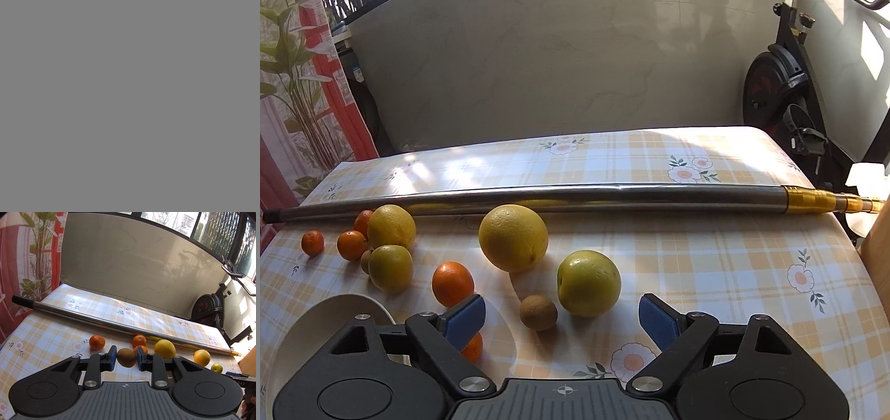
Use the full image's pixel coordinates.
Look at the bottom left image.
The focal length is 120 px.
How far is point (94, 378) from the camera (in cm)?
6.7
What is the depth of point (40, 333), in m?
0.264
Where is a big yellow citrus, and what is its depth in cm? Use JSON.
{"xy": [165, 349], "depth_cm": 29.2}
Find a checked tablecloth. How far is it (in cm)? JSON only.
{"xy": [40, 340], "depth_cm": 24.9}
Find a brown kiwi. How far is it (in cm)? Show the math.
Location: (126, 357)
Edge pixels: (126, 347), (126, 367)
Size in pixels = 367 - 347 = 20 px
Real size ≈ 2.4 cm
Distance from the camera = focal length × real size / size in pixels = 120 × 2.4 / 20 = 14.4 cm
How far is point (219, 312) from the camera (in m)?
0.964
